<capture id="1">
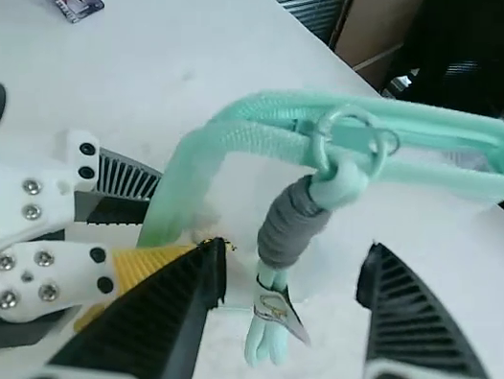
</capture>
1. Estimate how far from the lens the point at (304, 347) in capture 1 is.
about 32.2 cm
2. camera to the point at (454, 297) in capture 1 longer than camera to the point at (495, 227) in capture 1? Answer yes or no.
no
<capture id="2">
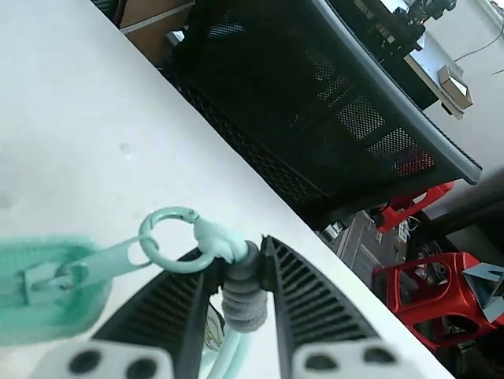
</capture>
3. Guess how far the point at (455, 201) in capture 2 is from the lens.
about 207.9 cm
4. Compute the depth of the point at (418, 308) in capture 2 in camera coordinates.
about 160.2 cm
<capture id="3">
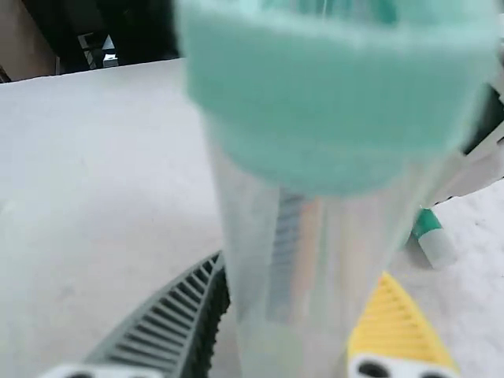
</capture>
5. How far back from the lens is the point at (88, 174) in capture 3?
about 31.6 cm
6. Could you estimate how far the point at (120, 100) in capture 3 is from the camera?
about 38.8 cm
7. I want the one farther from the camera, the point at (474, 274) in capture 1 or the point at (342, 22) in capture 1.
the point at (342, 22) in capture 1
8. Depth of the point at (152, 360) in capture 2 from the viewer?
about 7.6 cm
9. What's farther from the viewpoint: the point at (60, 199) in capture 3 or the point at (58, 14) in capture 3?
the point at (58, 14) in capture 3
